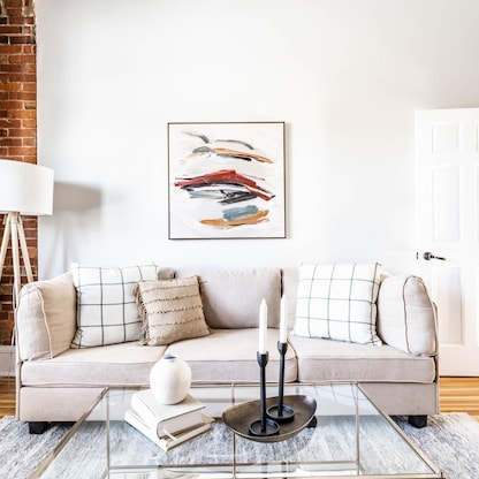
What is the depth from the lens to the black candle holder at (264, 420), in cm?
137.8
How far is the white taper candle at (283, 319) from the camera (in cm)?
135.7
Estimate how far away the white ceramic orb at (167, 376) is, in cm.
145.9
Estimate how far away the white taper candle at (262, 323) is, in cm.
134.2
